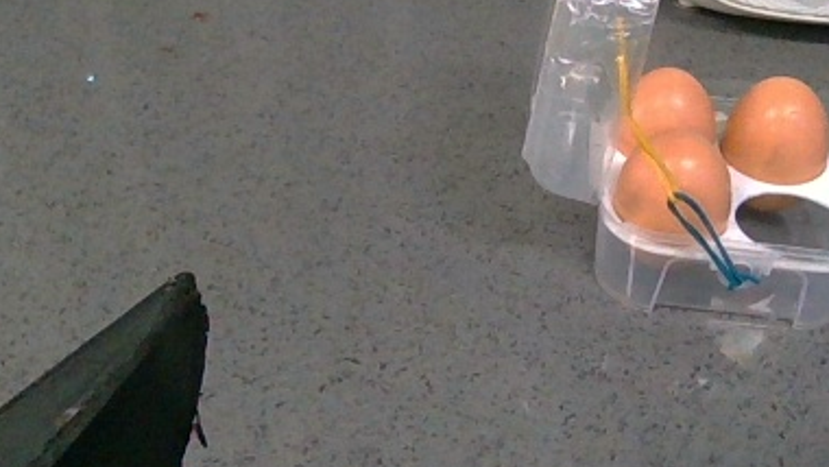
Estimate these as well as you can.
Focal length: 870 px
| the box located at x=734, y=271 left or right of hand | right |
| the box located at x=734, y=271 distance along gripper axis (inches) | 6.4 |
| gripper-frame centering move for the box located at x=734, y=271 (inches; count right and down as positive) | (3.2, 5.1) |
